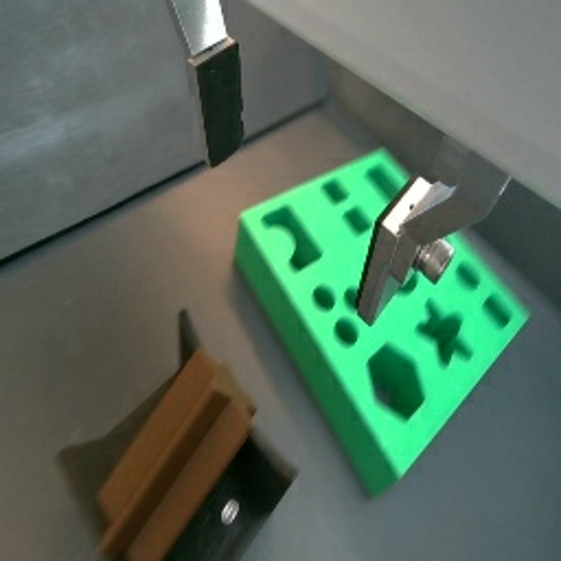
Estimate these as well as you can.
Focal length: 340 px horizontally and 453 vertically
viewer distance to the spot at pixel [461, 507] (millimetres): 305
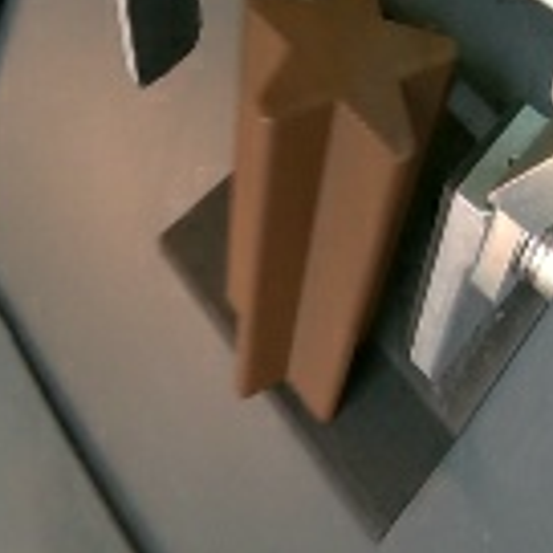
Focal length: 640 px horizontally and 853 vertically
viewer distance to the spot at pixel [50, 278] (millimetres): 344
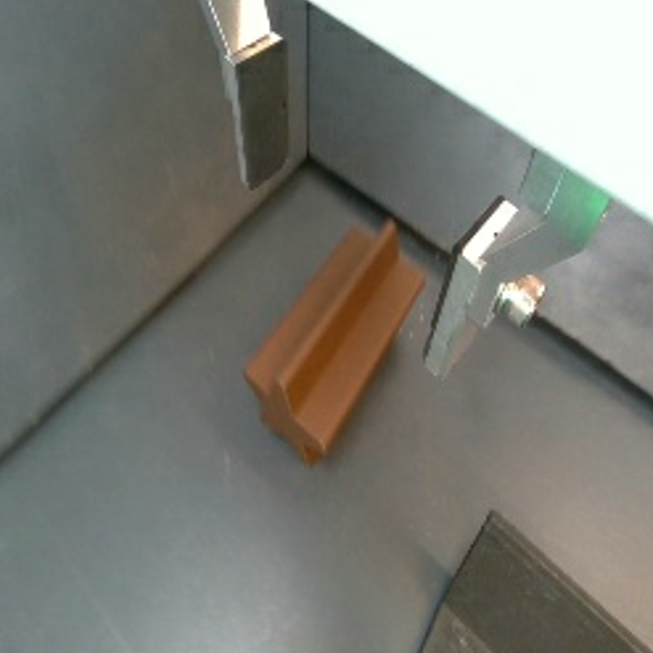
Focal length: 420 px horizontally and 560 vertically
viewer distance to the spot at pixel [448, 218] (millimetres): 285
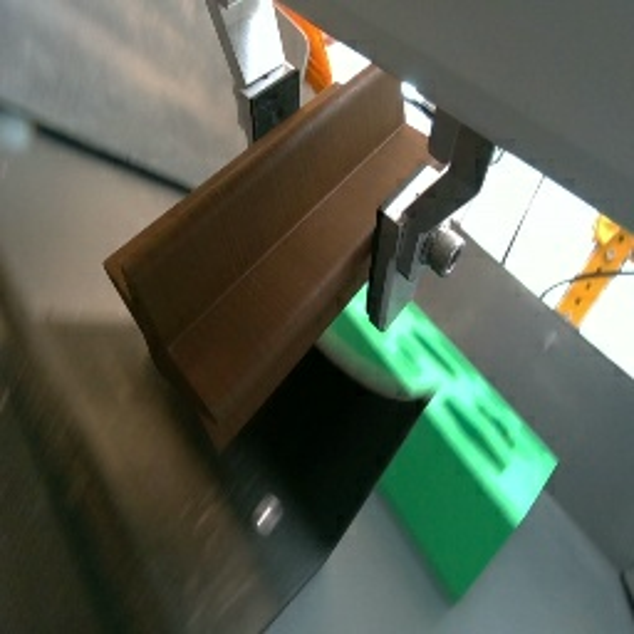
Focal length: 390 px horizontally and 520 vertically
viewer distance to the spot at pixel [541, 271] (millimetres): 563
